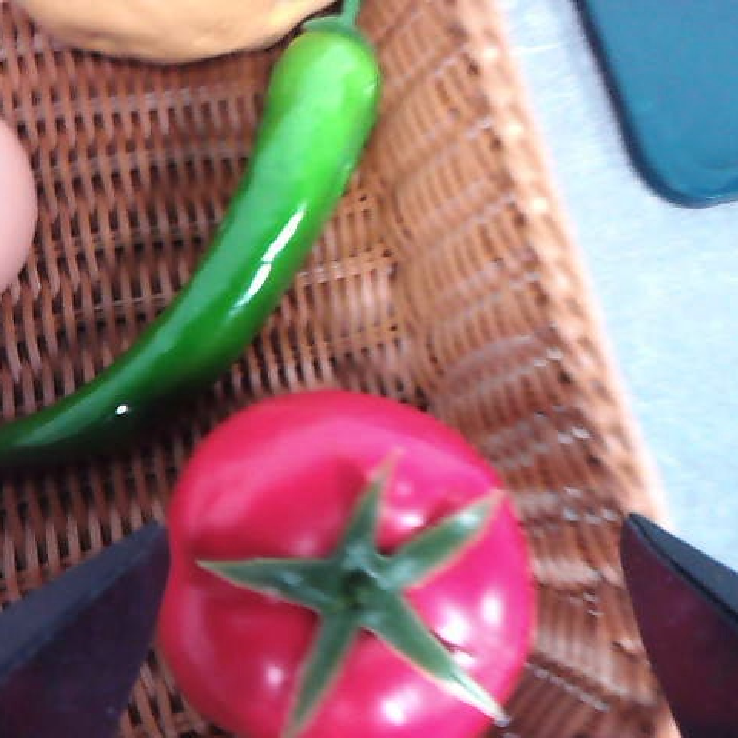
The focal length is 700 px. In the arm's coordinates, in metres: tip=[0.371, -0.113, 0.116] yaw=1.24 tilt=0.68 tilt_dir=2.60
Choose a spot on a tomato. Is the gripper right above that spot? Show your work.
Tomato: at (351, 565)
Going straight down, the gripper lands at: (394, 541)
Gap right in the image ≈ -0.008 m
Gap up in the image ≈ -0.004 m
Image right, in the arm's axes = (cos(yaw), sin(yaw)) = (cos(1.24), sin(1.24)) = (0.325, 0.946)
Image up, in the arm's axes = (-sin(yaw), cos(yaw)) = (-0.946, 0.325)
Move = gap right × image right + gap up × image up = -0.008 × (0.325, 0.946) + (-0.004) × (-0.946, 0.325) = (0.001, -0.009) m
New position = tip + move = (0.371, -0.113) + (0.001, -0.009) = (0.372, -0.122) m
Distance to move = √(0.001² + (-0.009)²) = 0.009 m
Lined up (within 0.02 m)? 0.009 < 0.02, so yes
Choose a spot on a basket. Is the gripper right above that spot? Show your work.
Basket: at (509, 294)
Going straight down, the gripper lands at: (394, 541)
Gap right in the image ≈ 0.034 m
Gap up in the image ≈ 0.065 m
Image right, in the arm's axes = (cos(yaw), sin(yaw)) = (cos(1.24), sin(1.24)) = (0.325, 0.946)
Image up, in the arm's axes = (-sin(yaw), cos(yaw)) = (-0.946, 0.325)
Move = gap right × image right + gap up × image up = 0.034 × (0.325, 0.946) + 0.065 × (-0.946, 0.325) = (-0.050, 0.053) m
New position = tip + move = (0.371, -0.113) + (-0.050, 0.053) = (0.321, -0.060) m
Distance to move = √((-0.050)² + 0.053²) = 0.073 m
Lined up (within 0.02 m)? 0.073 ≥ 0.02, so no
